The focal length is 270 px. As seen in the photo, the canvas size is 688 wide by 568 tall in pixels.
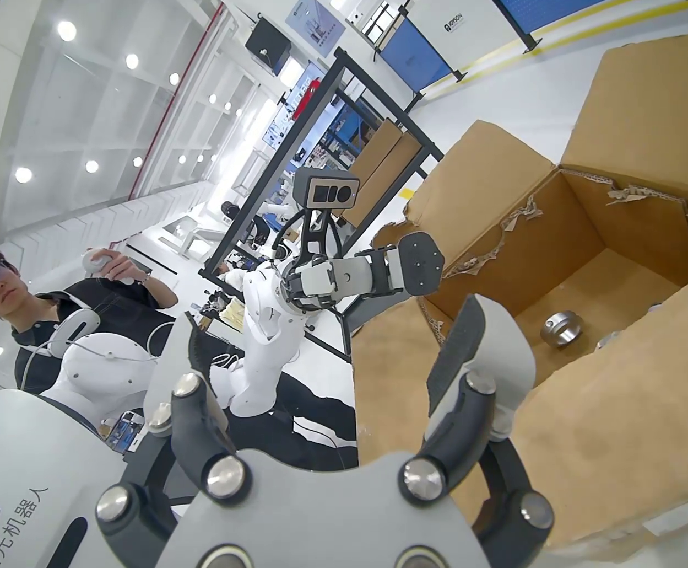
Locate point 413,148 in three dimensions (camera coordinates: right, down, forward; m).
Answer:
(0.197, -0.379, 0.754)

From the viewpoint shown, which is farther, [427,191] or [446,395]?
[427,191]

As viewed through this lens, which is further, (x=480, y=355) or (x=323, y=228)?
(x=323, y=228)

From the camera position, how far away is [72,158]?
3.232 metres

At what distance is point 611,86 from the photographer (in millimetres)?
245

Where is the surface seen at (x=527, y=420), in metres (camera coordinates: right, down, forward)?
(0.150, 0.113, 0.216)

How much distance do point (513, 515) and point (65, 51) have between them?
15.486 ft

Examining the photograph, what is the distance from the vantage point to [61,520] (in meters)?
0.216

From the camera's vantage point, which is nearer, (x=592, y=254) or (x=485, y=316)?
(x=485, y=316)

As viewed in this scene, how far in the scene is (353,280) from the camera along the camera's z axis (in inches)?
10.62

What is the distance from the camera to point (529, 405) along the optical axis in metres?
0.225

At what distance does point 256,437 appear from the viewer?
3.000 feet

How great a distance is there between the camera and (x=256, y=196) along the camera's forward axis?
0.776 metres

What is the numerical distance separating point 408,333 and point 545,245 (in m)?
0.226

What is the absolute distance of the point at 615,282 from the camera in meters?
0.332

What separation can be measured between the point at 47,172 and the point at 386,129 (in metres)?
4.592

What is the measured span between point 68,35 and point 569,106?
184.01 inches

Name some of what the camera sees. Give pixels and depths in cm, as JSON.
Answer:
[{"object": "collar", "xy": [561, 327], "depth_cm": 33.8}]
